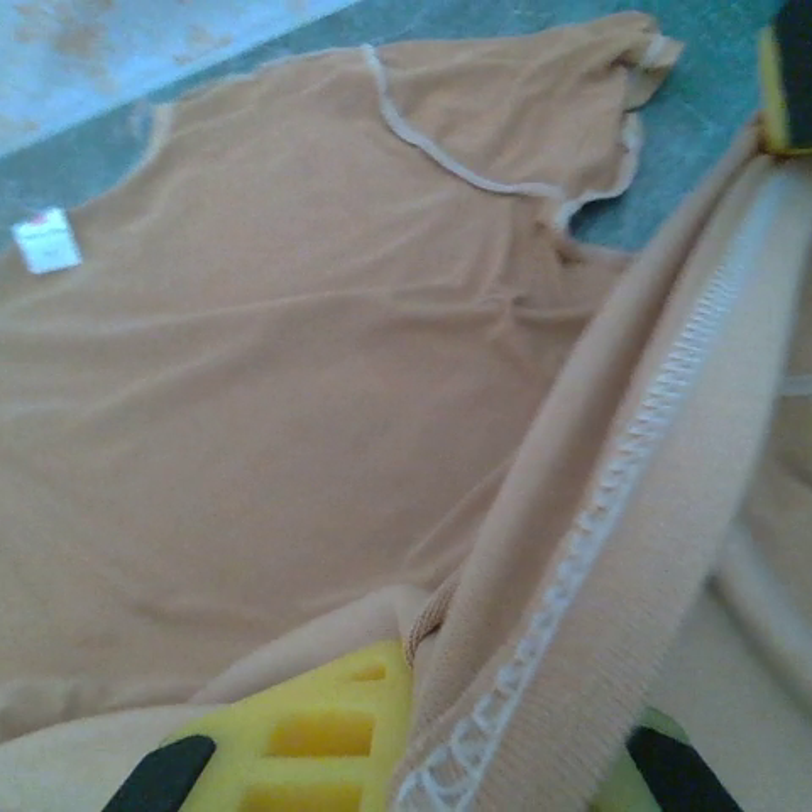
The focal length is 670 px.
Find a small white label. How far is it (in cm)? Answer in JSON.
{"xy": [44, 241], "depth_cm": 37.2}
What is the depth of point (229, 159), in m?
0.388
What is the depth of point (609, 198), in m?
0.357
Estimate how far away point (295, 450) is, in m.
0.312
